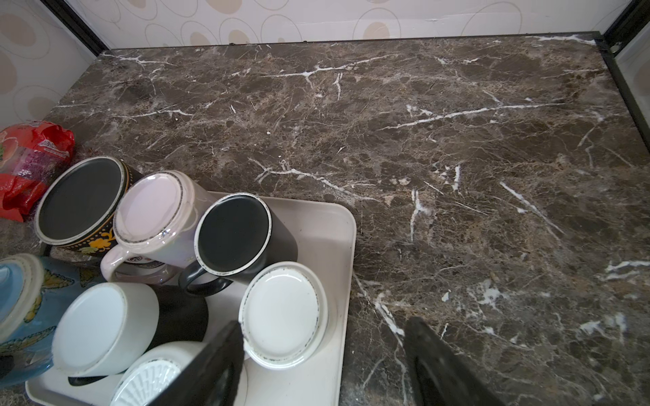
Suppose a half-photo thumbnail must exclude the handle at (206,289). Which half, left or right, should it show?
right
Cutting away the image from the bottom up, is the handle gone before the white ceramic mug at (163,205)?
yes
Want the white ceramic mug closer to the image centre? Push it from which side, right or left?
left
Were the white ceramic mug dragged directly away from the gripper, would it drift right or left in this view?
left
